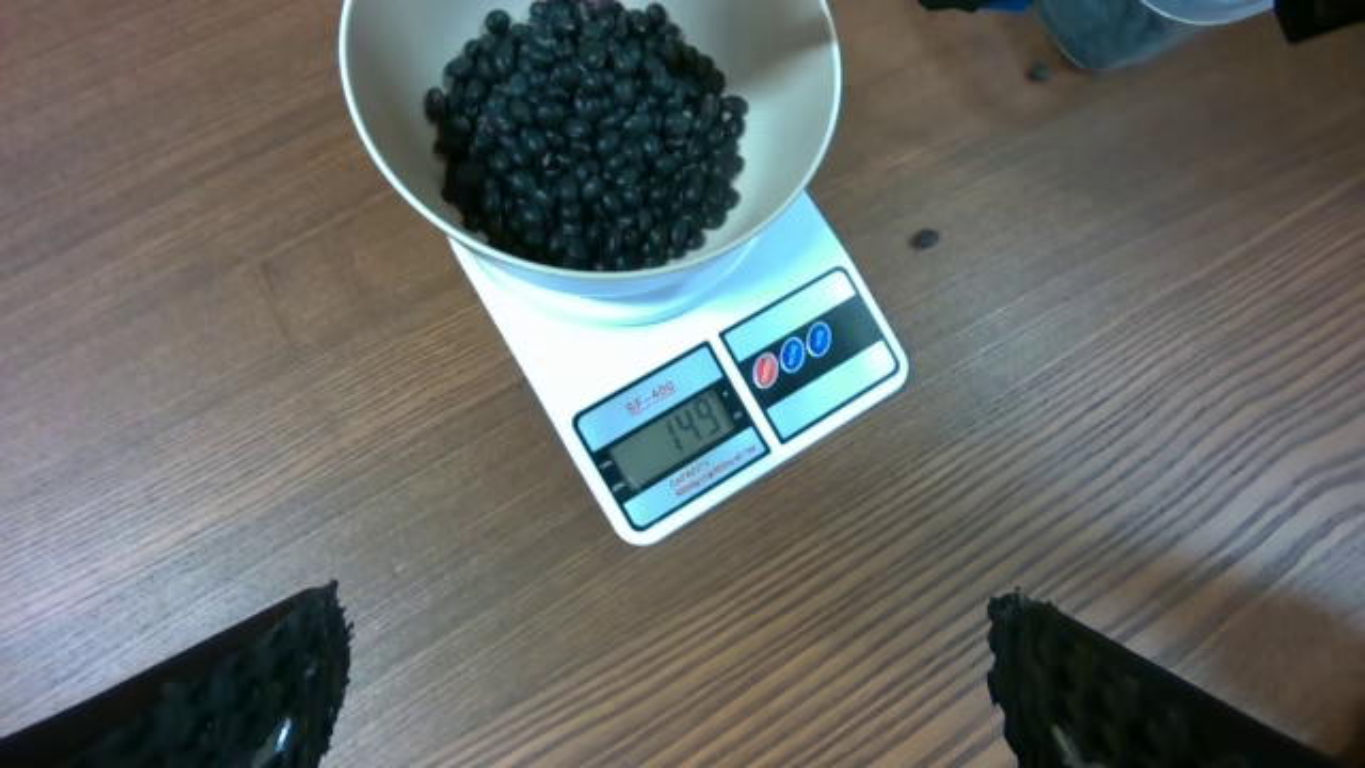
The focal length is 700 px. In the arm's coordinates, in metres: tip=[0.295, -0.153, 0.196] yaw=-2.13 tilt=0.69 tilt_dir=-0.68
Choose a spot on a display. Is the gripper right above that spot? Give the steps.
Display: at (694, 427)
Spot straight below the gripper: (632, 573)
Gap right in the picture ≈ 0.025 m
Gap up in the picture ≈ 0.060 m
Picture right, in the arm's axes = (cos(yaw), sin(yaw)) = (cos(-2.13), sin(-2.13)) = (-0.531, -0.848)
Picture up, in the arm's axes = (-sin(yaw), cos(yaw)) = (0.848, -0.531)
Move = gap right · picture right + gap up · picture up = 0.025 · (-0.531, -0.848) + 0.060 · (0.848, -0.531) = (0.038, -0.053) m
New position = tip + move = (0.295, -0.153) + (0.038, -0.053) = (0.333, -0.206) m
Length of the move = √(0.038² + (-0.053)²) = 0.065 m
Lined up (within 0.02 m)? 0.065 ≥ 0.02, so no
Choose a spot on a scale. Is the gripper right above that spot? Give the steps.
Scale: at (694, 380)
Spot straight below the gripper: (632, 573)
Gap right in the picture ≈ 0.024 m
Gap up in the picture ≈ 0.080 m
Picture right, in the arm's axes = (cos(yaw), sin(yaw)) = (cos(-2.13), sin(-2.13)) = (-0.531, -0.848)
Picture up, in the arm's axes = (-sin(yaw), cos(yaw)) = (0.848, -0.531)
Move = gap right · picture right + gap up · picture up = 0.024 · (-0.531, -0.848) + 0.080 · (0.848, -0.531) = (0.055, -0.063) m
New position = tip + move = (0.295, -0.153) + (0.055, -0.063) = (0.350, -0.216) m
Length of the move = √(0.055² + (-0.063)²) = 0.084 m
Lined up (within 0.02 m)? 0.084 ≥ 0.02, so no
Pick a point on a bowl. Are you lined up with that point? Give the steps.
Bowl: at (764, 39)
Spot straight below the gripper: (632, 573)
Gap right in the picture ≈ 0.045 m
Gap up in the picture ≈ 0.210 m
Picture right, in the arm's axes = (cos(yaw), sin(yaw)) = (cos(-2.13), sin(-2.13)) = (-0.531, -0.848)
Picture up, in the arm's axes = (-sin(yaw), cos(yaw)) = (0.848, -0.531)
Move = gap right · picture right + gap up · picture up = 0.045 · (-0.531, -0.848) + 0.210 · (0.848, -0.531) = (0.154, -0.150) m
New position = tip + move = (0.295, -0.153) + (0.154, -0.150) = (0.449, -0.303) m
Length of the move = √(0.154² + (-0.150)²) = 0.215 m
Lined up (within 0.02 m)? 0.215 ≥ 0.02, so no
